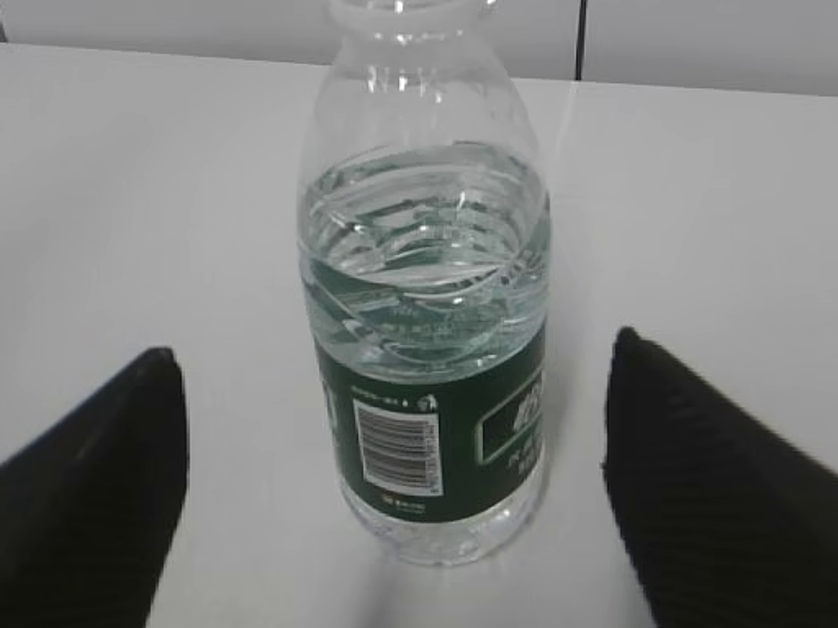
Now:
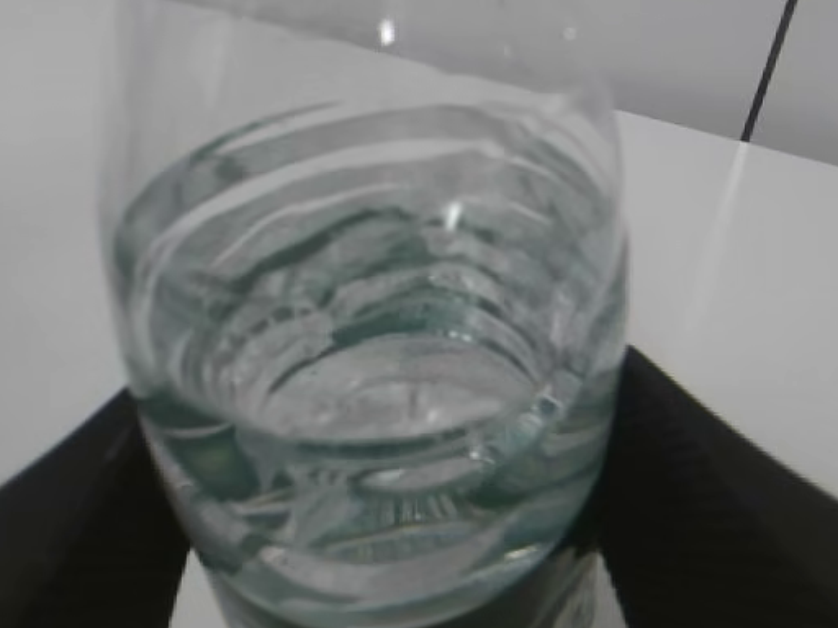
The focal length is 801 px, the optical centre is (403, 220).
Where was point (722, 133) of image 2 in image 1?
[560, 76]
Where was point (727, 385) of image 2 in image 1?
[575, 249]
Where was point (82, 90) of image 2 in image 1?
[33, 137]
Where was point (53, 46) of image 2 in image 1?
out of view
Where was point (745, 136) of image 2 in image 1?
[578, 71]
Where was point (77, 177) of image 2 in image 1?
[51, 205]
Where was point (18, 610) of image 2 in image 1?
on the gripper
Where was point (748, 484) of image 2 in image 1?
on the gripper
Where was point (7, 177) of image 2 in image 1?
out of view
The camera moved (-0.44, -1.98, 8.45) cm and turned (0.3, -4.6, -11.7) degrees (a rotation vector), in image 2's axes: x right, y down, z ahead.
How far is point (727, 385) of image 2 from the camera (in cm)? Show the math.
Same point in image 1: (575, 249)
Lens distortion: small
Corrected for the turn = (575, 249) rotated by (-0.3, 4.6, 11.7) degrees = (633, 295)
Shift in x = 633 − 727 = -94 px
Pixels from centre = 633 − 403 = 230 px
Depth = (focal length × move right − pixels from centre × move ahead) / shift = (801 × (-0.44) − 230 × 8.45) / (-94) = (-352.44 − 1943.5) / (-94) = -2295.94 / (-94) = 24.4 cm
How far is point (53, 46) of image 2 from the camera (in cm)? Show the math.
Same point in image 1: out of view, so can't triangulate
Estimated depth ≈ 41.8 cm
